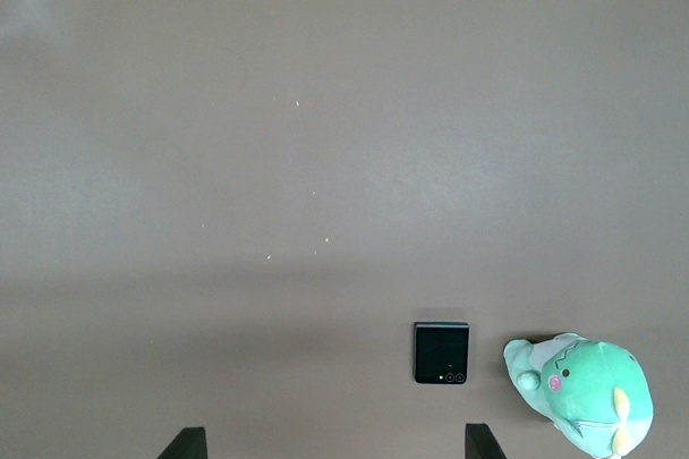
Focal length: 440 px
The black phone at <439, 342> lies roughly 43.8 cm from the fingertips.
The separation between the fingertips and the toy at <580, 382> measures 34.9 cm.
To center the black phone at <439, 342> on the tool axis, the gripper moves 11.3 cm right and 8.1 cm down.
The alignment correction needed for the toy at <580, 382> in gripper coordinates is 22.5 cm right and 7.7 cm down.
